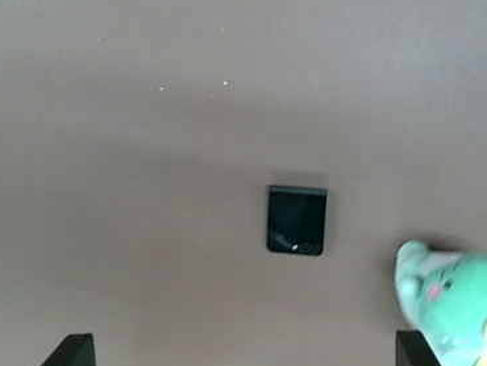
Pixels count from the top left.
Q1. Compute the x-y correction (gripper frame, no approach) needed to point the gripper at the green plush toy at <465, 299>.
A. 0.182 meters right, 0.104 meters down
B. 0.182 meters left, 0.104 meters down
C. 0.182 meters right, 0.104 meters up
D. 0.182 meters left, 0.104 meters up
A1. A

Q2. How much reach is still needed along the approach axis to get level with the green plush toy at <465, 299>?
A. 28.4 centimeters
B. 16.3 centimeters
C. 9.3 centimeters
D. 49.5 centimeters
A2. A

